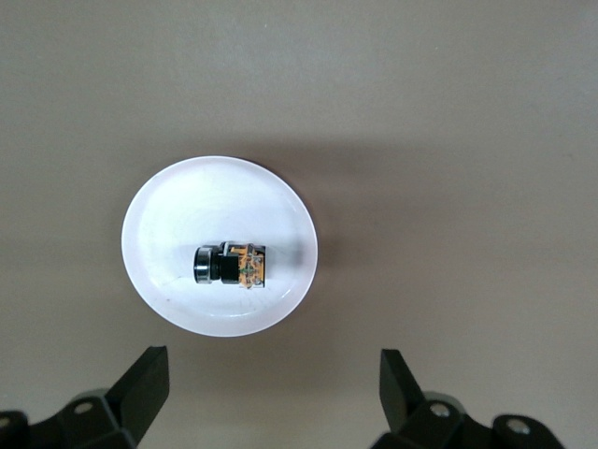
Input: Where is the plate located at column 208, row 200 vertically relative to where my hand is pointing, in the wrist camera image? Round it.
Output: 6 centimetres up
Input: Would a 40 centimetres advance of the TCP along its approach vector fall short of the plate?
Output: no
Input: Estimate how far the plate sits to the left or right of the gripper tips. Round it.
Output: 8 centimetres to the left
